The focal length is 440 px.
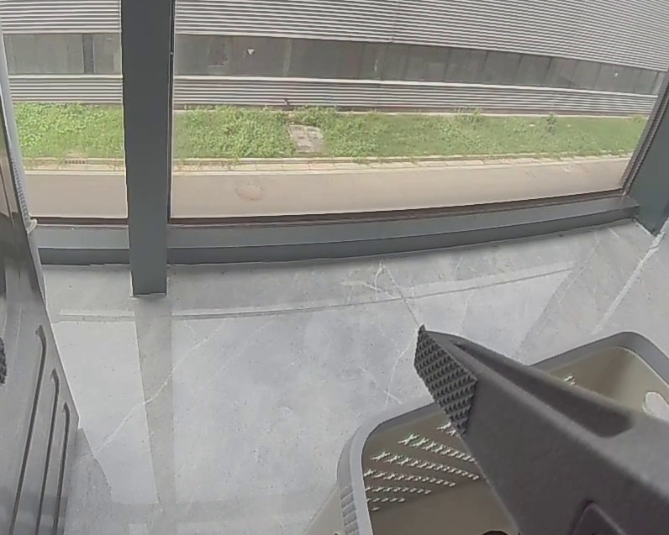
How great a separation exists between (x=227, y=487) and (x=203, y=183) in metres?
0.548

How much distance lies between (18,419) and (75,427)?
0.856ft

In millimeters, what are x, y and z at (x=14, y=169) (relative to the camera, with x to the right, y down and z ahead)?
(-255, -66, 287)

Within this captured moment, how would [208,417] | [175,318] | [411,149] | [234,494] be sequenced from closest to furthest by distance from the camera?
[234,494], [208,417], [175,318], [411,149]

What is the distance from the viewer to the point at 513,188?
1190 millimetres

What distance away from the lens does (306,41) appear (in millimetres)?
703

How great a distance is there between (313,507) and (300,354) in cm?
25.9

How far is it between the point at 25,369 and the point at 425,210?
944 mm

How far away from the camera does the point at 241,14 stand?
24.73 inches

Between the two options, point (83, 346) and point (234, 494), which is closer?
point (234, 494)

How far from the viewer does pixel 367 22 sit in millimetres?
717

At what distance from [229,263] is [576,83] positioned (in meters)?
0.939

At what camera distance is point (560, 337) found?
3.139 feet

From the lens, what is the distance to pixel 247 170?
85.6 cm

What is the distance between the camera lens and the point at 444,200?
1117 mm

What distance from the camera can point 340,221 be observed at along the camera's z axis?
1008 millimetres

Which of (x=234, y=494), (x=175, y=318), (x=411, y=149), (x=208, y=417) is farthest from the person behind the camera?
(x=411, y=149)

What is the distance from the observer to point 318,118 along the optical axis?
82.5cm

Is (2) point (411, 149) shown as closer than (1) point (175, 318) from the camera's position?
No

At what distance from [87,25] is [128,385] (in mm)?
578

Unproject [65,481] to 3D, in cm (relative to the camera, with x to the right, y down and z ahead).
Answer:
(-31.4, 30.0, 49.6)

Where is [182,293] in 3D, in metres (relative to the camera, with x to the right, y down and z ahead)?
(-0.281, 0.058, 0.820)

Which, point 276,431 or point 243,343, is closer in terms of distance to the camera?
point 276,431
